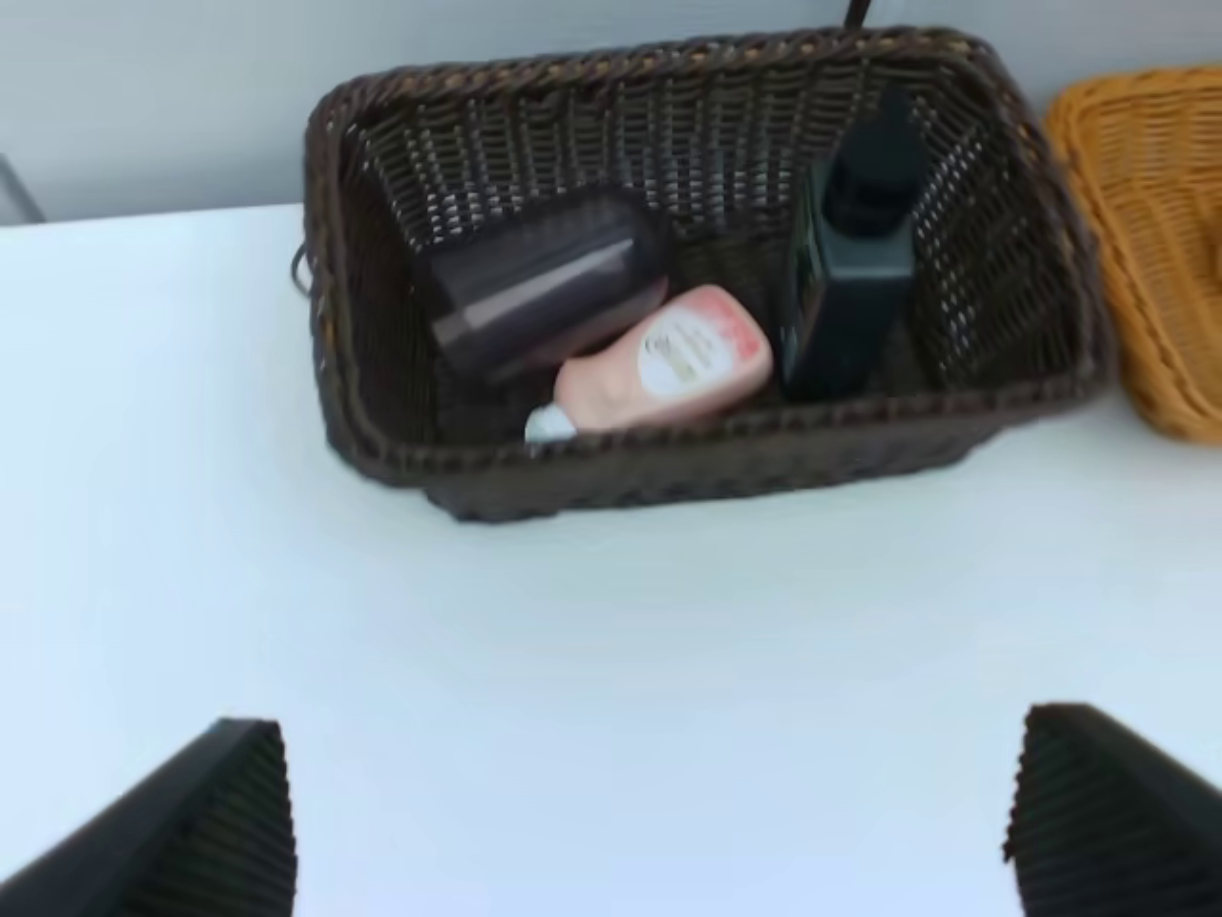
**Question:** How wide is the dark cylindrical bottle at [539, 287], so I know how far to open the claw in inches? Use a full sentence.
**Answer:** Measured across, the dark cylindrical bottle at [539, 287] comes to 2.5 inches.

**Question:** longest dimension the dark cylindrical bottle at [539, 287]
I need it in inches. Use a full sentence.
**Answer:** Along its longest axis, the dark cylindrical bottle at [539, 287] measures 4.4 inches.

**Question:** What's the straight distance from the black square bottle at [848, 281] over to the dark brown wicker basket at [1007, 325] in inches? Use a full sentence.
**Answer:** A string stretched from the black square bottle at [848, 281] to the dark brown wicker basket at [1007, 325] would measure 4.0 inches.

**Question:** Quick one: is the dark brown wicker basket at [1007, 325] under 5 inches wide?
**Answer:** no

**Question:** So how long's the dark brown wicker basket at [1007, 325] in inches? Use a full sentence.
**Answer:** In real life, the dark brown wicker basket at [1007, 325] is about 12.1 inches long.

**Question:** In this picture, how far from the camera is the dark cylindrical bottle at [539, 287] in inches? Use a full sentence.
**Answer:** The distance between the lens and the dark cylindrical bottle at [539, 287] is 19.2 inches.

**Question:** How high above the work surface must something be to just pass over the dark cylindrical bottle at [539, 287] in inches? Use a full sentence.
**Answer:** The top of the dark cylindrical bottle at [539, 287] is 3.1 inches above the work surface.

